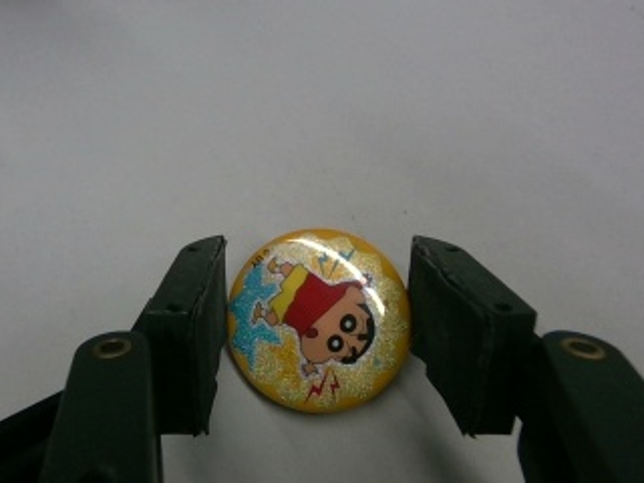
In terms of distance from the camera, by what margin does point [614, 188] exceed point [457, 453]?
43 millimeters

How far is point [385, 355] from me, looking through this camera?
86 millimeters

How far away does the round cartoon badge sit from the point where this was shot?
87 millimeters

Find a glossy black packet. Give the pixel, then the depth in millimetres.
No glossy black packet in this image

